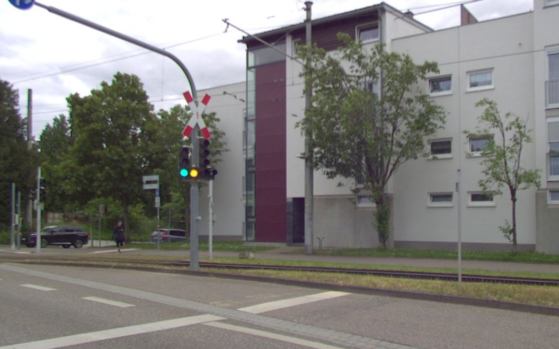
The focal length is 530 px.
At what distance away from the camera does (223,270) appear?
15.3 meters

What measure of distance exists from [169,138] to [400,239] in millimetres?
14655

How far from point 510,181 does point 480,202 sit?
11.0ft

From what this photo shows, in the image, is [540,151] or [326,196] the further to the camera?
[326,196]

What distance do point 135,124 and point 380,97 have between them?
1523cm

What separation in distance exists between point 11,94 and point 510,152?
1505 inches

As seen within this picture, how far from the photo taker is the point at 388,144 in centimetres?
2212

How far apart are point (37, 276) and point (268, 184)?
14496 mm

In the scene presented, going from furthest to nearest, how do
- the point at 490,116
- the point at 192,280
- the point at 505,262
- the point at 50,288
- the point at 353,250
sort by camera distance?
the point at 353,250, the point at 490,116, the point at 505,262, the point at 192,280, the point at 50,288

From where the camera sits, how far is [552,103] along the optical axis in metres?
19.8

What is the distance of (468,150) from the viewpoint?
63.6 ft

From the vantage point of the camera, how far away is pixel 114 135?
3121 cm

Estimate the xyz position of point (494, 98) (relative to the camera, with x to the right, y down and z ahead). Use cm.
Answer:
(893, -306, 2149)

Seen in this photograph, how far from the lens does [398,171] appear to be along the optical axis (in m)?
23.9

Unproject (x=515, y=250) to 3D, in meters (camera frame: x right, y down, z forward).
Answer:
(9.53, 2.97, 20.52)

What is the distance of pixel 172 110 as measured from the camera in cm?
3177

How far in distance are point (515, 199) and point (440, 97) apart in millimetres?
5427

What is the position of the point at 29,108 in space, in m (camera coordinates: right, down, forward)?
(-19.91, -5.09, 44.29)

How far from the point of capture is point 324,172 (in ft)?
72.2

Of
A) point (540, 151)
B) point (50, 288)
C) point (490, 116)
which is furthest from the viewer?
point (490, 116)

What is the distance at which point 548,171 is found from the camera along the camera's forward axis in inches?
771

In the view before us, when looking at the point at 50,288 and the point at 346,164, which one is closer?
the point at 50,288
